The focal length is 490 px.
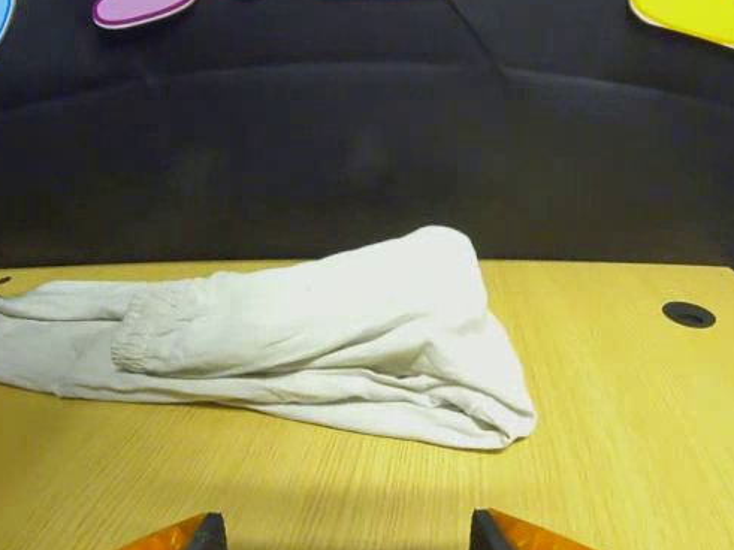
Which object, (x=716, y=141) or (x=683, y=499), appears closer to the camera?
(x=683, y=499)

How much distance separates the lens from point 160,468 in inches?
9.53

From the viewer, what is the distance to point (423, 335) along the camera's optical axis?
328 mm

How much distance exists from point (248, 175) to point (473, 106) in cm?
22.9

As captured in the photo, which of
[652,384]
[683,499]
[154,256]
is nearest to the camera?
[683,499]

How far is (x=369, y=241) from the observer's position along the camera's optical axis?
0.50m

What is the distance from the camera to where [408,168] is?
1.453ft

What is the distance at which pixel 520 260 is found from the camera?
0.49m

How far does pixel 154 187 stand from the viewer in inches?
18.69

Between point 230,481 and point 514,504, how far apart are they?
15.3 centimetres

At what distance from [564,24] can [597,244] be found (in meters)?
0.26

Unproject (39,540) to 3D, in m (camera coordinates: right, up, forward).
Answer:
(-0.180, -0.162, 0.177)

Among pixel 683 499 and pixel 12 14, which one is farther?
pixel 12 14

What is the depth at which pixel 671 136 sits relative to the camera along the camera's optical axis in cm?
38.8

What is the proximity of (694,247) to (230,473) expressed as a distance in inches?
20.52

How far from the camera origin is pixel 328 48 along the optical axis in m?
0.38

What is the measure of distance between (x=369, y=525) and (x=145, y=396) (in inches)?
7.79

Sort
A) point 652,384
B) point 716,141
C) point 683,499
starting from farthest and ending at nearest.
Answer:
point 716,141 > point 652,384 > point 683,499

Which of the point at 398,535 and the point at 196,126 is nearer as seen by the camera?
the point at 398,535

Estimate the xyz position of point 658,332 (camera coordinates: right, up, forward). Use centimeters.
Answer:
(24.3, -4.8, 34.1)

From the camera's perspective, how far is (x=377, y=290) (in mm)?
362

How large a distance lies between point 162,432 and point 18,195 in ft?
1.46

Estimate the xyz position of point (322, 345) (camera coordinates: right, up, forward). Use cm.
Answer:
(-3.0, -5.4, 31.9)
